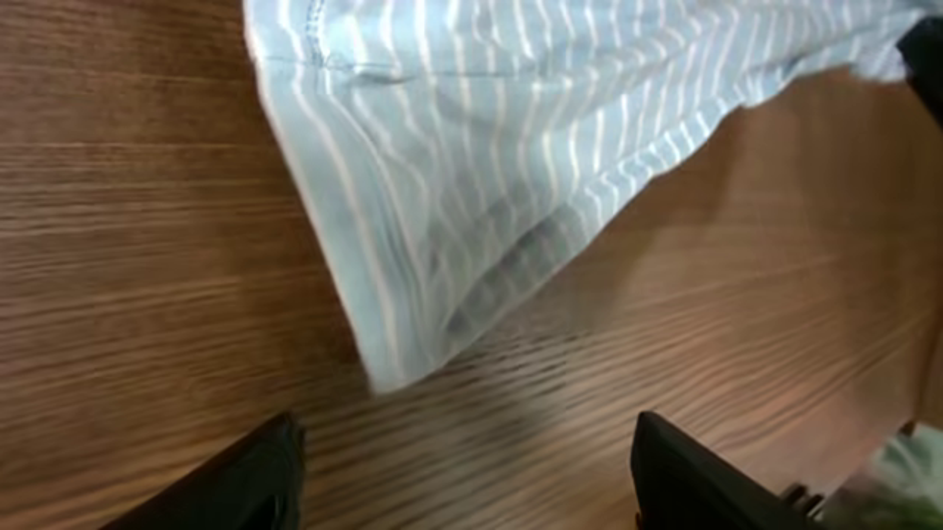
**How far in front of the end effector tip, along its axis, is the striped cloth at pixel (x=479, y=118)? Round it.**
Along where the gripper points, the separation between its tips and the striped cloth at pixel (x=479, y=118) is 9cm.

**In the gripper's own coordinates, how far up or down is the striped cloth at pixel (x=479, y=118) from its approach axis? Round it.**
For the arm to point straight at the striped cloth at pixel (x=479, y=118), its up/down shift in the gripper's own frame is 5cm up.

